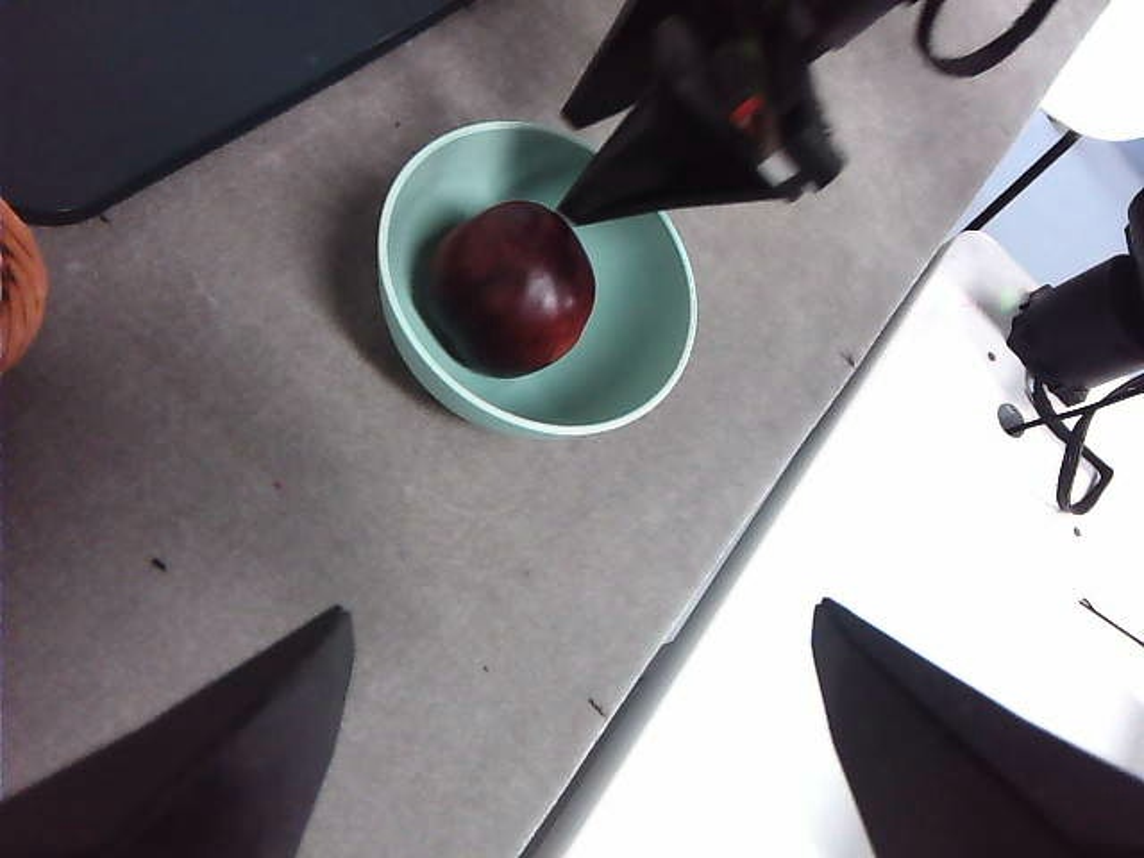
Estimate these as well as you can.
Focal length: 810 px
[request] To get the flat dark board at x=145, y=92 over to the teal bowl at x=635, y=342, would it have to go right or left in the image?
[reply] Right
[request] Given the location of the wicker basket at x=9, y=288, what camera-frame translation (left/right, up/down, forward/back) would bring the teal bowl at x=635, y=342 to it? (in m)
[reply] Left 0.166 meters, then up 0.000 meters, then back 0.121 meters
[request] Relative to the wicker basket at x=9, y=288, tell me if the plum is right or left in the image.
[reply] Right
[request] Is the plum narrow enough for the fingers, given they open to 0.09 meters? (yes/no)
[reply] Yes
